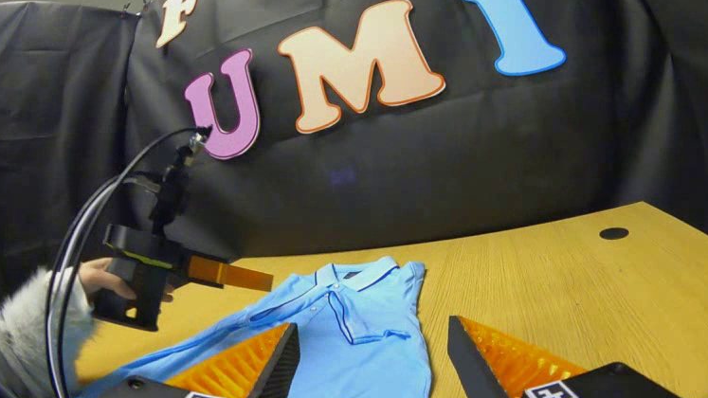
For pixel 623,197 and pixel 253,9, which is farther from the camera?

pixel 253,9

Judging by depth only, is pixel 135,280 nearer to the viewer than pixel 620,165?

yes

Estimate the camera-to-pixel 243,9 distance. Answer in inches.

27.4 inches

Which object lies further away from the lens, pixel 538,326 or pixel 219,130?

pixel 219,130

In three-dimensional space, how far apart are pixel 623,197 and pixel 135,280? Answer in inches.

35.3 inches

